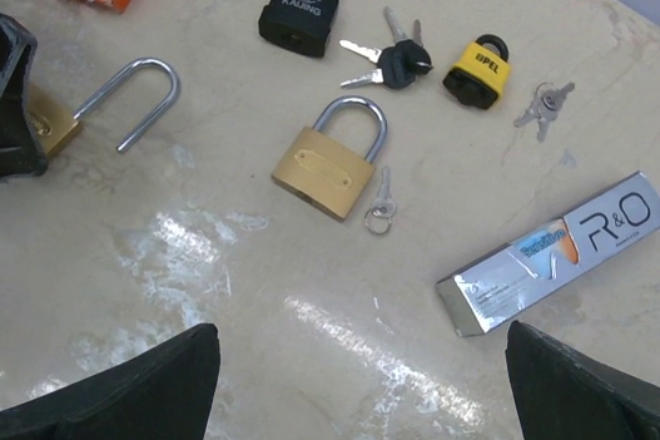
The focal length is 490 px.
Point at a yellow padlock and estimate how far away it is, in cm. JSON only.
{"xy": [477, 75], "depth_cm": 40.1}
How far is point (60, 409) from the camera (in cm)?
8.2
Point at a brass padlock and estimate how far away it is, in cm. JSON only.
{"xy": [319, 169], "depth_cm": 38.3}
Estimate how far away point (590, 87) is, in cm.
44.9
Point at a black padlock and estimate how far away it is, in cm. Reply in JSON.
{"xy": [297, 19], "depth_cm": 39.0}
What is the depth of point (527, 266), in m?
0.365
